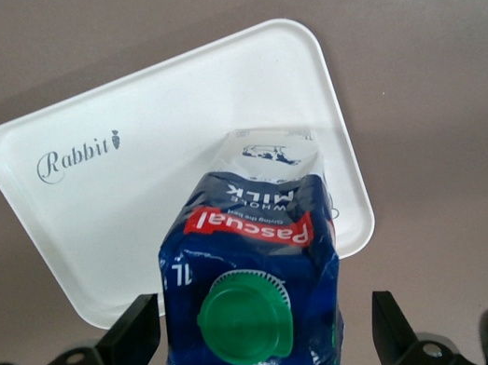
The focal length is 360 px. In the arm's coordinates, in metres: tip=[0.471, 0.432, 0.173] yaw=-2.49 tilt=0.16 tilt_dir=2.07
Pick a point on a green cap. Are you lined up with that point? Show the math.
Green cap: at (245, 320)
Spot straight below the gripper: (265, 298)
Offset right in the image ≈ -0.003 m
Offset up in the image ≈ 0.017 m, after correcting for the viewing angle (in raw pixels, the point is below the landing spot)
Image right, in the arm's axes = (cos(yaw), sin(yaw)) = (cos(-2.49), sin(-2.49)) = (-0.795, -0.606)
Image up, in the arm's axes = (-sin(yaw), cos(yaw)) = (0.606, -0.795)
Move = offset right * image right + offset up * image up = -0.003 * (-0.795, -0.606) + 0.017 * (0.606, -0.795) = (0.013, -0.012) m
Goal = tip + move = (0.471, 0.432) + (0.013, -0.012) = (0.484, 0.420) m
Length of the move = sqrt(0.013^2 + (-0.012)^2) = 0.018 m
Lined up (within 0.02 m)? 0.018 < 0.02, so yes
